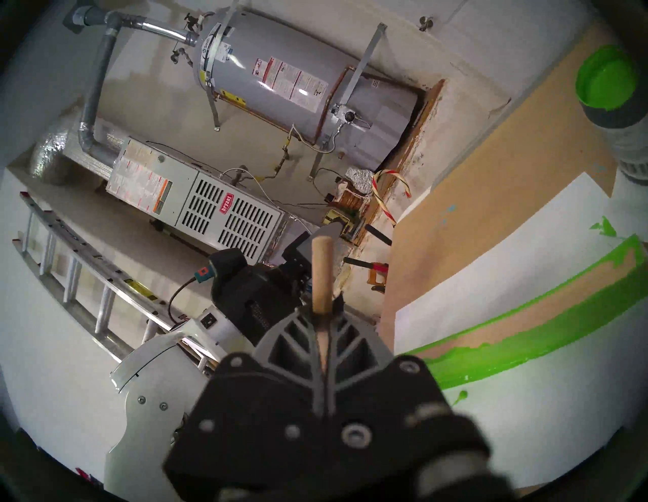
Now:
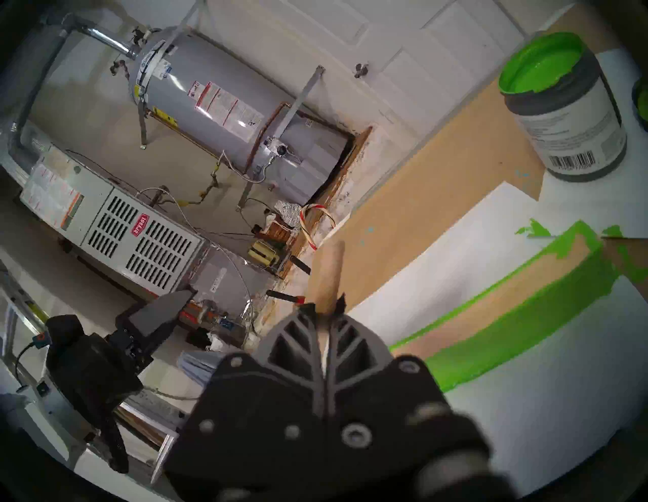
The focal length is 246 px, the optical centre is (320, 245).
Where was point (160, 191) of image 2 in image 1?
[240, 171]
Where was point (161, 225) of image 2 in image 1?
[245, 202]
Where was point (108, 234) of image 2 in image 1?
[200, 214]
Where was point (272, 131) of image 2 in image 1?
[339, 98]
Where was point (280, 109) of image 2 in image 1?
[345, 74]
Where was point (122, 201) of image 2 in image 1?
[208, 183]
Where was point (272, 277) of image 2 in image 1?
[347, 244]
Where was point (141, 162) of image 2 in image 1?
[217, 144]
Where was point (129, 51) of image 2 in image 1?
[186, 38]
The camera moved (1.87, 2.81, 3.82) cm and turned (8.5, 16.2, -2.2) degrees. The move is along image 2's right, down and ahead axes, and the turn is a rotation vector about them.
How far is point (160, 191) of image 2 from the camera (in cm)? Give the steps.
In image 1: (240, 171)
Lens distortion: too large to triangulate
Depth ≈ 119.5 cm
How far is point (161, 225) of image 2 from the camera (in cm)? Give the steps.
In image 1: (245, 202)
Lens distortion: too large to triangulate
Depth ≈ 115.0 cm
